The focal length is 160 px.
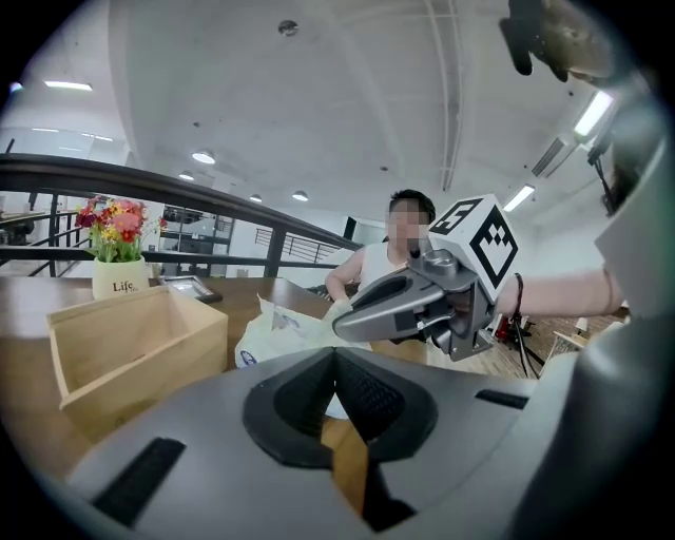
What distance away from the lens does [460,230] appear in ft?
0.350

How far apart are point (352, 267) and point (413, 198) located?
0.436 meters

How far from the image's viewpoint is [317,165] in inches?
153.50

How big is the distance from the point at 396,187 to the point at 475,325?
4.959 meters

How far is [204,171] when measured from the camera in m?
4.143

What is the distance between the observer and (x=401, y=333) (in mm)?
124

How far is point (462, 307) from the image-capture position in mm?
129

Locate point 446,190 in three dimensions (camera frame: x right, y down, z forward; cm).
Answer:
(300.9, -214.8, 349.8)

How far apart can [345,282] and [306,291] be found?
1.053 feet

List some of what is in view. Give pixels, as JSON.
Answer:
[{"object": "holder", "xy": [137, 352]}, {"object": "pack", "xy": [275, 335]}]

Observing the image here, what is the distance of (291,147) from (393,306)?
4572 millimetres

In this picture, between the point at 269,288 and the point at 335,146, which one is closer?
the point at 269,288

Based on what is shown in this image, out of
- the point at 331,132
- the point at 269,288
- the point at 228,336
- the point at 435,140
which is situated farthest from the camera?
the point at 331,132

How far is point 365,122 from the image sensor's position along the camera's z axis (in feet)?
7.532

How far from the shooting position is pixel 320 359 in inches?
3.67

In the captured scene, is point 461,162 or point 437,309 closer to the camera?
point 437,309

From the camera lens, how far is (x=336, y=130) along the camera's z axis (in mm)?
2609

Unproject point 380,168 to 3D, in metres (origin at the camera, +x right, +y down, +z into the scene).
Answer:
(1.143, -2.556, 3.509)
